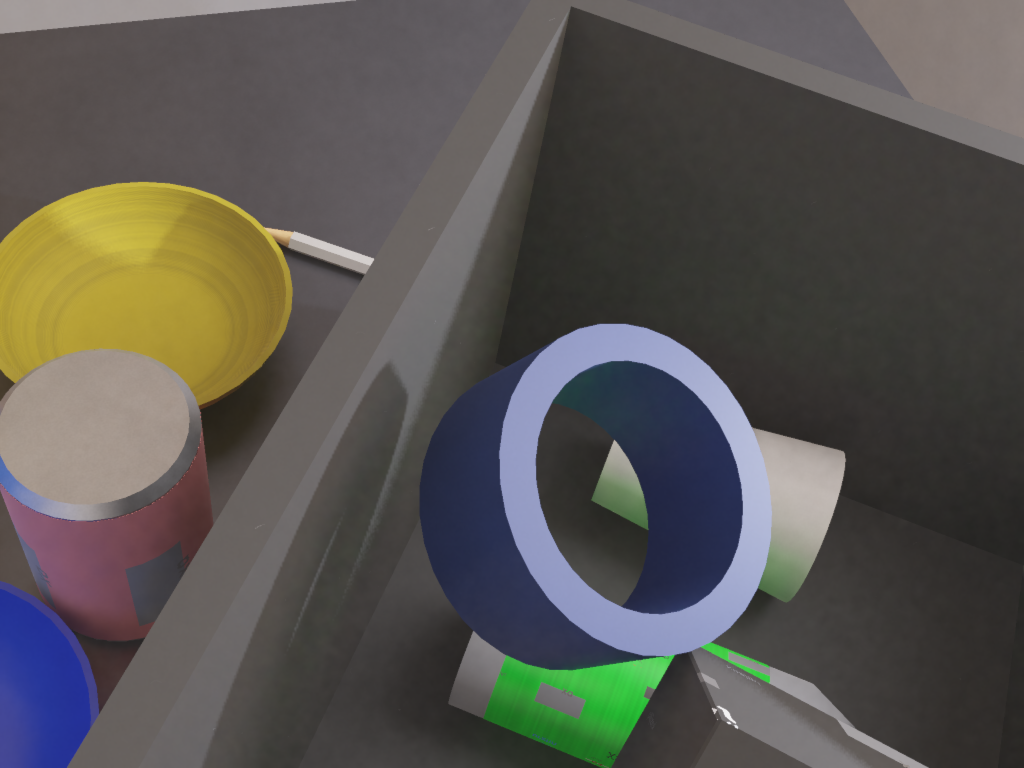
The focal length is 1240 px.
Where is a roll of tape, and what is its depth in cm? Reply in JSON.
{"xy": [674, 468], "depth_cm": 41.1}
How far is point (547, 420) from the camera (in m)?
0.605
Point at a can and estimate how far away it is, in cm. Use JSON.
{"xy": [105, 486], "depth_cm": 43.3}
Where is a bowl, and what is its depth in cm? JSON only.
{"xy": [145, 284], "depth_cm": 61.8}
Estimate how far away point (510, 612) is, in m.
0.356
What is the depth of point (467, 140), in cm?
39.9
